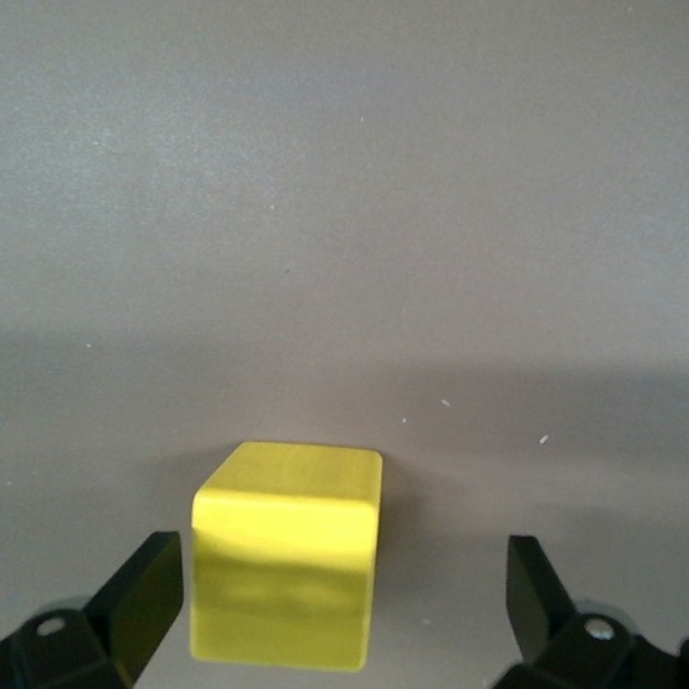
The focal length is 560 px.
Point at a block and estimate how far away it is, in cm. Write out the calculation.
Location: (286, 576)
Edge pixels: (191, 548), (374, 561)
Apparent size = √((374 − 191)² + (561 − 548)²) = 183 px
Actual size ≈ 4.9 cm
Depth = focal length × actual size / apparent size = 560 × 4.9 / 183 = 15.0 cm
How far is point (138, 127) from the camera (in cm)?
18.0
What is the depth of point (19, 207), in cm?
18.3
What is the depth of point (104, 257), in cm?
18.5
